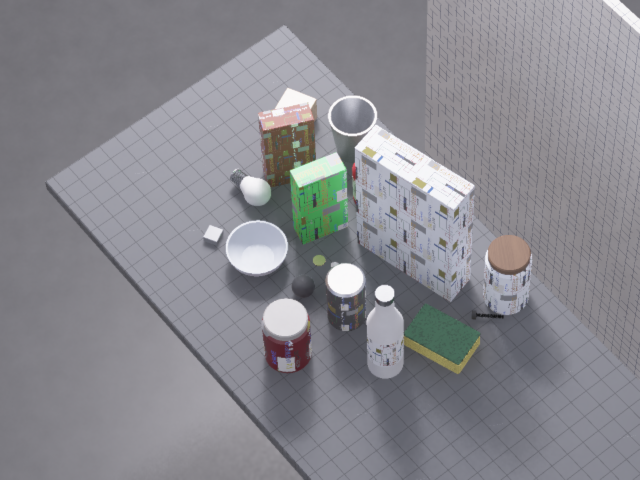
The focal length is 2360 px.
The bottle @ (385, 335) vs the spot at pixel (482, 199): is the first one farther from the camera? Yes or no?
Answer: no
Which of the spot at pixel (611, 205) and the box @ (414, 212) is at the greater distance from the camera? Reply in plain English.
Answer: Of the spot at pixel (611, 205) and the box @ (414, 212), the camera is farther from the spot at pixel (611, 205).
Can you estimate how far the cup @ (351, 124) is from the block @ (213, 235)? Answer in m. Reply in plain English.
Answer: The actual distance between the block @ (213, 235) and the cup @ (351, 124) is close to 0.32 m.
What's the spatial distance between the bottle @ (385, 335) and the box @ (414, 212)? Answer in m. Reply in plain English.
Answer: The box @ (414, 212) lies at a distance from the bottle @ (385, 335) of about 0.21 m.
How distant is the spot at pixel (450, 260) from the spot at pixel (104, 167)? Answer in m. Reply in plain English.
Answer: The Euclidean distance from the spot at pixel (104, 167) to the spot at pixel (450, 260) measures 0.68 m.
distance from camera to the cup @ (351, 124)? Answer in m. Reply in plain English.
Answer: The cup @ (351, 124) is at a depth of 4.16 m.
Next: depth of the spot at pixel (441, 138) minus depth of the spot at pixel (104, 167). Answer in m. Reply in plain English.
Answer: Along the optical axis, the spot at pixel (441, 138) is offset behind the spot at pixel (104, 167) by 0.81 m.
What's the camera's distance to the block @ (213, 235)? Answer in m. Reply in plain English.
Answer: The block @ (213, 235) lies at roughly 4.07 m from the camera.
